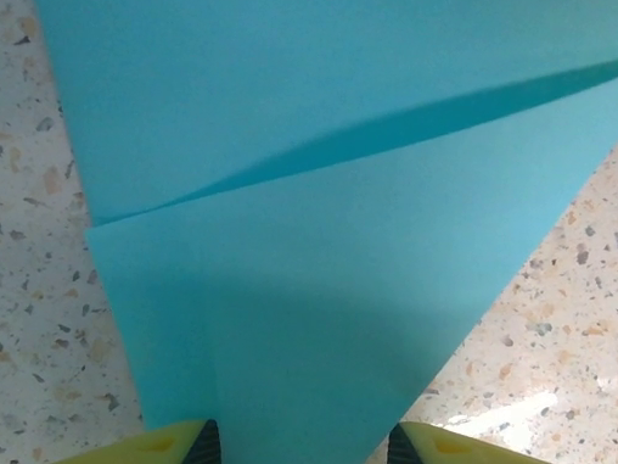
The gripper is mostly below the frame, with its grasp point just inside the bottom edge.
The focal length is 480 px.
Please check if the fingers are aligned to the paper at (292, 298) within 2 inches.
Yes
